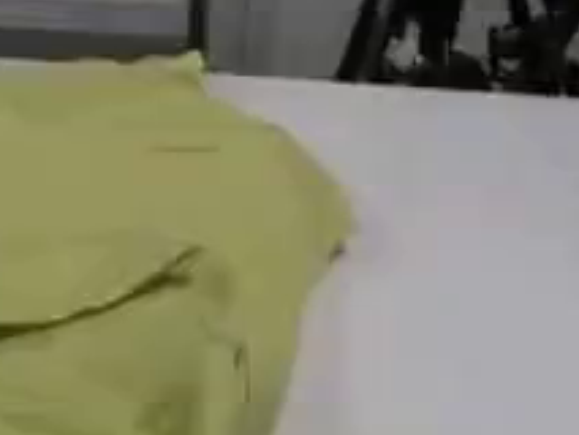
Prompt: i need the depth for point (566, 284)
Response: 0.356 metres

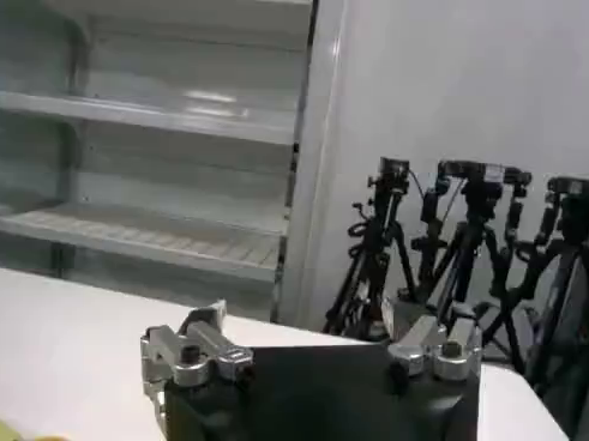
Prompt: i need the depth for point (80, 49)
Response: 1.434 metres

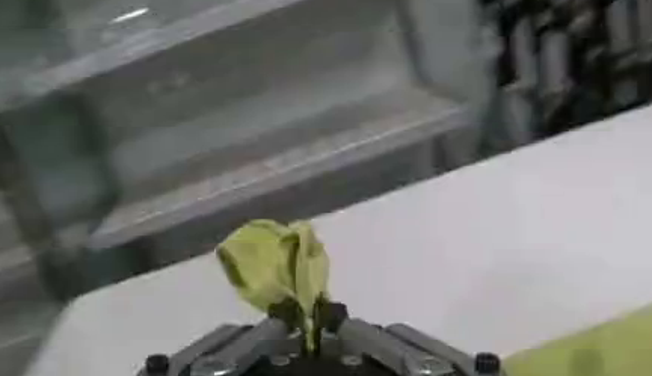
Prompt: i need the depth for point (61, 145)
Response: 1.124 metres

